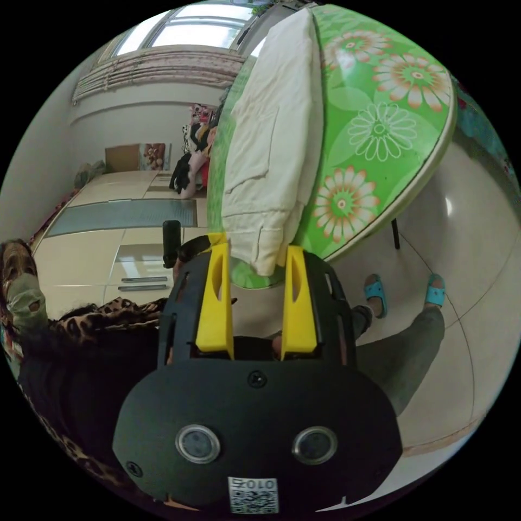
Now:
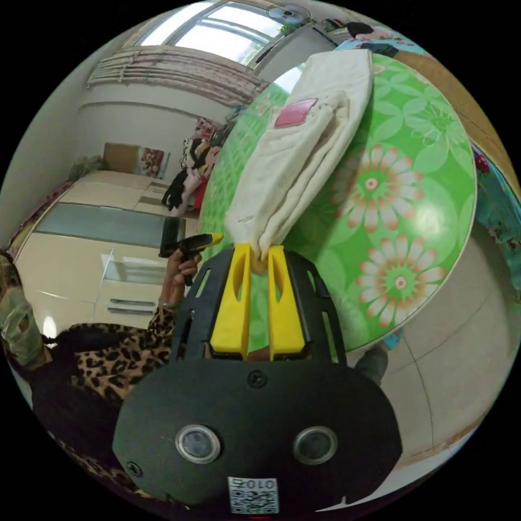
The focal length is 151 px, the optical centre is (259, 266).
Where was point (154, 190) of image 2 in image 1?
[161, 179]
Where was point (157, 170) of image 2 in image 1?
[161, 162]
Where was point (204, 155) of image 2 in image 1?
[205, 137]
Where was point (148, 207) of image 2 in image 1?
[157, 194]
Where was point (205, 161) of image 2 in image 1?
[207, 143]
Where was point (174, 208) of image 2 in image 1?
[182, 190]
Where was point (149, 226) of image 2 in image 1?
[160, 209]
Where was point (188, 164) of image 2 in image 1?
[190, 148]
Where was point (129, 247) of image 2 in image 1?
[140, 230]
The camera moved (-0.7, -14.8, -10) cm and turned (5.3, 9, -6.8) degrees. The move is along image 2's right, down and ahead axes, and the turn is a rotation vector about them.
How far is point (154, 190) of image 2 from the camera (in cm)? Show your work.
Same point in image 1: (161, 179)
Lens distortion: too large to triangulate
Estimated depth ≈ 145.8 cm
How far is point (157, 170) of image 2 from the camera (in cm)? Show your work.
Same point in image 1: (161, 162)
Lens distortion: too large to triangulate
Estimated depth ≈ 172.0 cm
